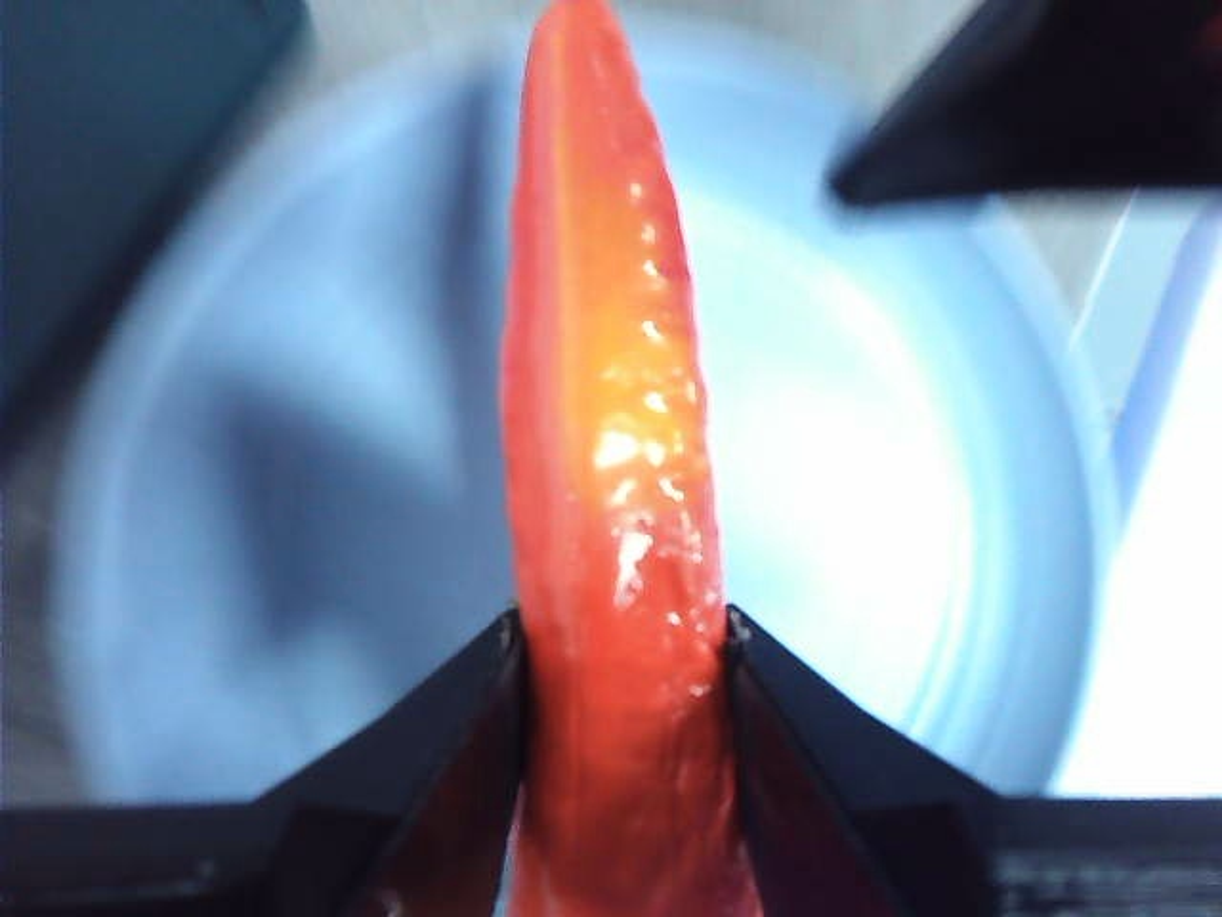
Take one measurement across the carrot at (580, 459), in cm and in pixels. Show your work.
Real size ≈ 3.0 cm
Edge pixels: (507, 461), (708, 457)
Size in pixels = √((708 - 507)² + (461 - 457)²) = 201 px
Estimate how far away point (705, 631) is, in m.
0.115
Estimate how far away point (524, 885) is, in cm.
11.7
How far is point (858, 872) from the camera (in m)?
0.080
